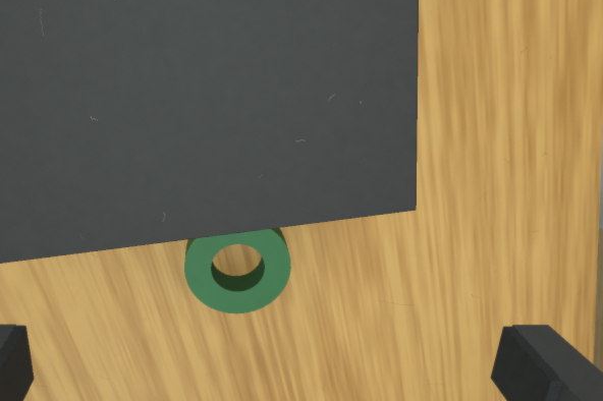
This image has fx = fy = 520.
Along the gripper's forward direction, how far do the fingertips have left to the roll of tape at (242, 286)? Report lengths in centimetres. Still 19.4 centimetres.
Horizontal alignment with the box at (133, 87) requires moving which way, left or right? I'm going with left.
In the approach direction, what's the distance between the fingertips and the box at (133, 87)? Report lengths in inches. 4.2 inches forward.
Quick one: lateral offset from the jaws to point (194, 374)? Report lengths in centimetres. Maybe 2.9 centimetres to the left.
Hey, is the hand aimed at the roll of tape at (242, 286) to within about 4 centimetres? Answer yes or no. No
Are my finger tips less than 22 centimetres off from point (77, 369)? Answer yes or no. No
